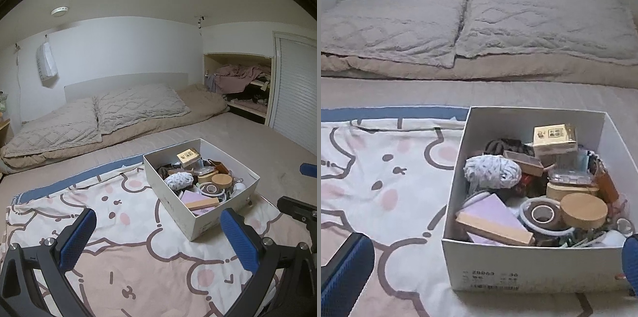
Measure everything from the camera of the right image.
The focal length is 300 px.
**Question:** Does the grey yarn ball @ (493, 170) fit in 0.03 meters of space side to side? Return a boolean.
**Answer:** false

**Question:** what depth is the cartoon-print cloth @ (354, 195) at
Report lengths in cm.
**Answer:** About 48.7 centimeters from the camera.

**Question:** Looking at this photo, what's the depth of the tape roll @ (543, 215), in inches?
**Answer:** 15.1 inches or so.

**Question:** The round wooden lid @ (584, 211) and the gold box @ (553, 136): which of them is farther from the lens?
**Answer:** The gold box, by depth.

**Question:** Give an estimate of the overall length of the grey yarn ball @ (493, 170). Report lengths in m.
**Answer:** I'd guess 0.080 meters.

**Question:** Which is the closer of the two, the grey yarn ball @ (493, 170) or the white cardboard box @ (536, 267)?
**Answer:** Going with the white cardboard box.

